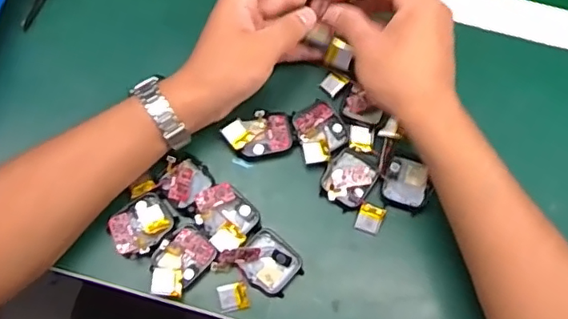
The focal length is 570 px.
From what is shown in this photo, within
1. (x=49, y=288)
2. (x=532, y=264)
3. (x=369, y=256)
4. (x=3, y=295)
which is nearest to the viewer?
(x=532, y=264)

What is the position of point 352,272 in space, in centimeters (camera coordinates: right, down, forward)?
(5.2, 8.6, 43.6)

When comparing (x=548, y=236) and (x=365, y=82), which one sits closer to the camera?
(x=548, y=236)

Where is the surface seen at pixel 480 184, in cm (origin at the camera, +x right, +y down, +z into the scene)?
(12.6, 1.6, 36.7)

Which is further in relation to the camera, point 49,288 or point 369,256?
point 49,288

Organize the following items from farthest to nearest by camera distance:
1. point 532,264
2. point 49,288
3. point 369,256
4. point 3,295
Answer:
point 49,288 > point 369,256 > point 3,295 > point 532,264

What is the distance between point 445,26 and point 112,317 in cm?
51.3

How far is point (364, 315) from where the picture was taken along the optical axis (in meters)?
0.425

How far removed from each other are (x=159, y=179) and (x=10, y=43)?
18.1cm

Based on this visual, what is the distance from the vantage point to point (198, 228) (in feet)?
1.416

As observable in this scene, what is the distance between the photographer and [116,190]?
16.70 inches

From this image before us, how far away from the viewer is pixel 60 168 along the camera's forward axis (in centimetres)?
39.1

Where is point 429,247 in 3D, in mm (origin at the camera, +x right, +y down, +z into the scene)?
(112, 68, 441)

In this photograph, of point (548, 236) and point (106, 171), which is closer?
point (548, 236)

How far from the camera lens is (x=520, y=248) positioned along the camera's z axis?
0.359 meters

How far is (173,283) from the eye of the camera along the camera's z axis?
1.354 feet

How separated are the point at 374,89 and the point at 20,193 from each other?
9.98 inches

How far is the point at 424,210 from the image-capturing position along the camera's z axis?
1.479ft

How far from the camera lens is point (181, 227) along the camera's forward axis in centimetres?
43.3

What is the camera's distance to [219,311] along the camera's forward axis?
0.420 metres

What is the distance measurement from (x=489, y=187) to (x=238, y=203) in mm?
184

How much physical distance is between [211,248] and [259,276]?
0.137 feet

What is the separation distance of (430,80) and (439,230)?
122mm
